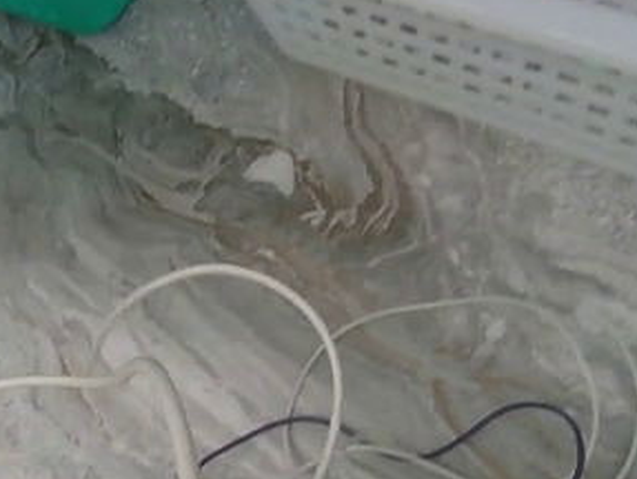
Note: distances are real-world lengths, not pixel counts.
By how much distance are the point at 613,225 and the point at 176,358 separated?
0.524 feet

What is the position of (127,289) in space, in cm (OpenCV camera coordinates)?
(-7.2, 1.9, 32.2)

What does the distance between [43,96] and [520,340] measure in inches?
8.79

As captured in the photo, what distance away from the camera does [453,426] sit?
0.287 metres

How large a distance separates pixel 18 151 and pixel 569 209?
219mm

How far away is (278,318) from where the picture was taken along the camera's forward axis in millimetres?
311

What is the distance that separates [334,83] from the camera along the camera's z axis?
1.192 feet

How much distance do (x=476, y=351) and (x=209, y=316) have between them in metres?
0.094

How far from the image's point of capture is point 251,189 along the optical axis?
1.116 feet

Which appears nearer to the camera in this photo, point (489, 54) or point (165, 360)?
point (489, 54)

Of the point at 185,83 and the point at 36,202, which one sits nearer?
the point at 36,202

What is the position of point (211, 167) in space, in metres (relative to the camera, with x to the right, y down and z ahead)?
(-0.043, -0.028, 0.347)

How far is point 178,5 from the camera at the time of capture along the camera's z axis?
39.3cm

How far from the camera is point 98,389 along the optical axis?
0.302 m

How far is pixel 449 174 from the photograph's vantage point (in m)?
0.336

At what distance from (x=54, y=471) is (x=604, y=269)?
0.661 ft

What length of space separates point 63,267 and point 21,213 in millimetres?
34

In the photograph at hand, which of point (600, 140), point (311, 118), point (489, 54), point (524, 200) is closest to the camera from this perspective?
point (489, 54)

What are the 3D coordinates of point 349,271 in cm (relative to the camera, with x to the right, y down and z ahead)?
(1.0, 1.2, 31.8)

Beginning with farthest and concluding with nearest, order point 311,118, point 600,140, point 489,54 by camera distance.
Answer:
1. point 311,118
2. point 600,140
3. point 489,54

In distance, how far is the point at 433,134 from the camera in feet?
1.136

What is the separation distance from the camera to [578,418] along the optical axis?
0.286 meters
